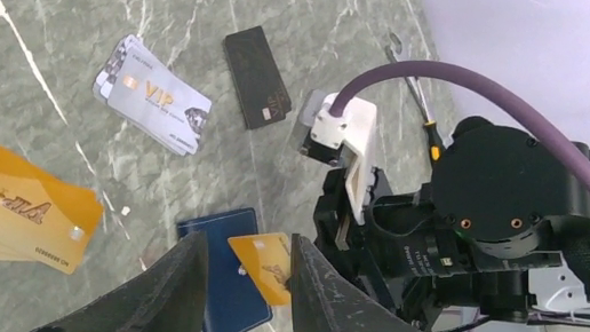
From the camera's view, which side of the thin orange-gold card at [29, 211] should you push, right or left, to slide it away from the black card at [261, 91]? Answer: right
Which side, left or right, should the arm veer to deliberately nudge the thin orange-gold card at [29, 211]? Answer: left
